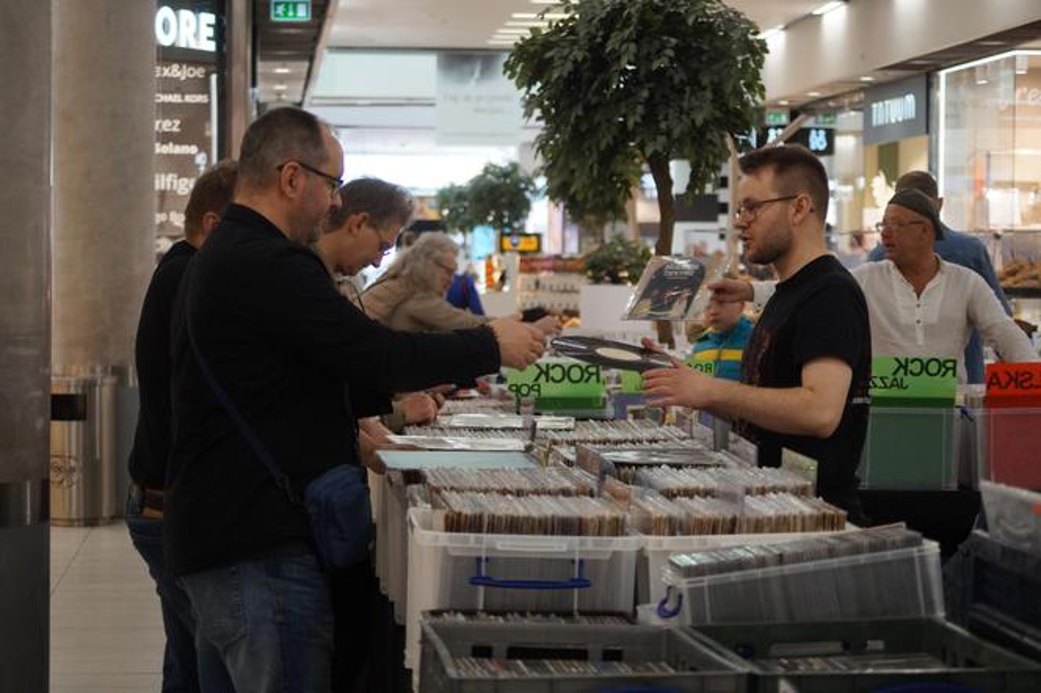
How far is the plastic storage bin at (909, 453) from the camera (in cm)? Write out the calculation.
Edge pixels: (863, 448), (959, 448)
Real size ≈ 27.8 cm
Size in the image = 959 - 863 = 96 px
Focal length ≈ 1600 px
Depth = focal length × real size / size in the image = 1600 × 27.8 / 96 = 463.3 cm
